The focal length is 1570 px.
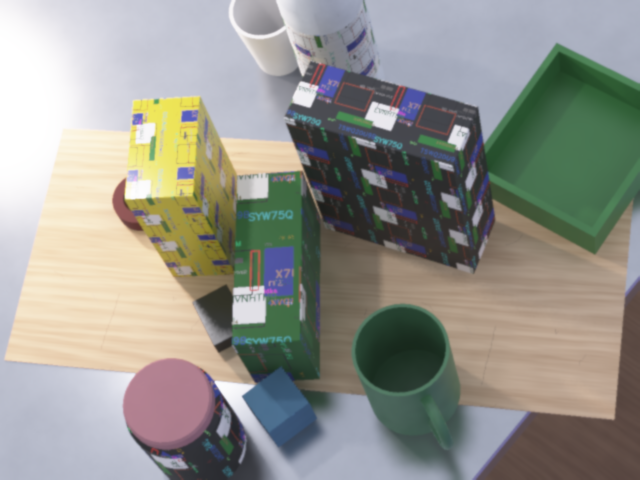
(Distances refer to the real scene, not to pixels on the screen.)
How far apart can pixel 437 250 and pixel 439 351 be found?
0.307 ft

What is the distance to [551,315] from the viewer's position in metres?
1.393

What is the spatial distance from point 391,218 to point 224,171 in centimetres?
16.6

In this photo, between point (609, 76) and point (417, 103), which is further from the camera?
point (609, 76)

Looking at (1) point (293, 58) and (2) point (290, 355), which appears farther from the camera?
(1) point (293, 58)

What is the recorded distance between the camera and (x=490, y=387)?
1374 mm

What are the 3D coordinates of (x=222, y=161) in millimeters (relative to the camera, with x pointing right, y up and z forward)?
(-89, 72, 1428)

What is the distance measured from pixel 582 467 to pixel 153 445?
1036 millimetres

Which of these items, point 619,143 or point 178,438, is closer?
point 178,438

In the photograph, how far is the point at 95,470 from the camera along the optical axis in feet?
4.608

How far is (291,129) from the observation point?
1.291 m

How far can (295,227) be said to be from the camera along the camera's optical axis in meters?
1.363

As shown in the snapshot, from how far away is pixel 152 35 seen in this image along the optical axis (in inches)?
62.69

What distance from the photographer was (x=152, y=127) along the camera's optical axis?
1348 millimetres

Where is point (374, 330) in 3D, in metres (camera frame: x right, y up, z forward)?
(0.046, -0.077, 1.330)

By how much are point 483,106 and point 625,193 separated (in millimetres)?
177

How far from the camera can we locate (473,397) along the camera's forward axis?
1373 mm
